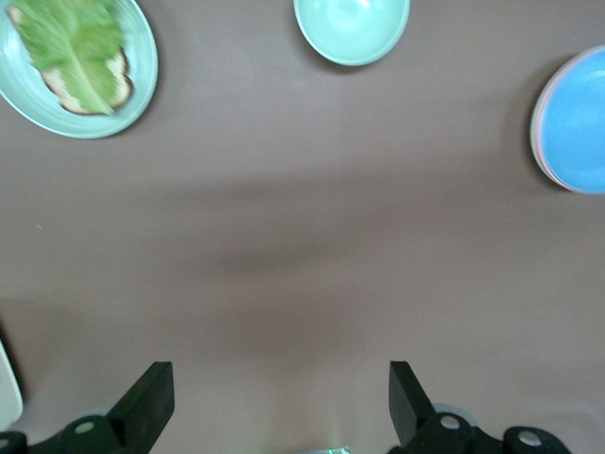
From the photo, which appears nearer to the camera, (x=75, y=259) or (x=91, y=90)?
(x=91, y=90)

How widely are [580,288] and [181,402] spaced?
721 mm

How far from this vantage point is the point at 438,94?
51.4 centimetres

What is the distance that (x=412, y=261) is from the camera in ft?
1.93

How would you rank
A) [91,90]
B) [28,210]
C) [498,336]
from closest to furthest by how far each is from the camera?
[91,90]
[28,210]
[498,336]

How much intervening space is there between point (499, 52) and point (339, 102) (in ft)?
0.76

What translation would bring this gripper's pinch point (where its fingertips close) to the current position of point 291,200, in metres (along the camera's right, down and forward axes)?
(-0.010, -0.106, 0.376)

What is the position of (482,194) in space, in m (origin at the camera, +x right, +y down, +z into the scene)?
(0.274, -0.057, 0.564)

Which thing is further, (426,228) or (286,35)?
(426,228)

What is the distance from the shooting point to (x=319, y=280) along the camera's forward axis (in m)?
0.58

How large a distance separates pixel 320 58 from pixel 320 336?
0.43m

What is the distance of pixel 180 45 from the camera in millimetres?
469

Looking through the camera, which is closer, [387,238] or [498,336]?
[387,238]

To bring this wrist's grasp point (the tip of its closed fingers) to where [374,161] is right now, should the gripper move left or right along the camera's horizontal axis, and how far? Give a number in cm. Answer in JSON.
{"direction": "right", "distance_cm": 11.1}

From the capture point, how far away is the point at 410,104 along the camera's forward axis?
0.52 m

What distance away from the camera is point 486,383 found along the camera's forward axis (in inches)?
26.55

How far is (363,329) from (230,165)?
13.50 inches

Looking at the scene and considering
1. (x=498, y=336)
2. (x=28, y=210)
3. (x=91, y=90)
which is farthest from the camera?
(x=498, y=336)

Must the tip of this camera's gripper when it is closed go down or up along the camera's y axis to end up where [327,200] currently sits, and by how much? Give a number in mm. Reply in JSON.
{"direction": "up", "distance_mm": 107}

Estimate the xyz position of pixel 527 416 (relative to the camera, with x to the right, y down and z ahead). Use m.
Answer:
(0.432, 0.362, 0.708)

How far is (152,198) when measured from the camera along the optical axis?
0.52m

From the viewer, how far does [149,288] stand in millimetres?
561

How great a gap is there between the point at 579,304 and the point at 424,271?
0.987 feet

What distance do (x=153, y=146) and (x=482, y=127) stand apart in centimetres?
47.0

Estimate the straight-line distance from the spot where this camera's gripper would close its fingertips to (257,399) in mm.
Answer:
536

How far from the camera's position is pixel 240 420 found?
65.1 cm

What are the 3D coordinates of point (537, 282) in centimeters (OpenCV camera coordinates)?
(39.6, 8.7, 62.0)
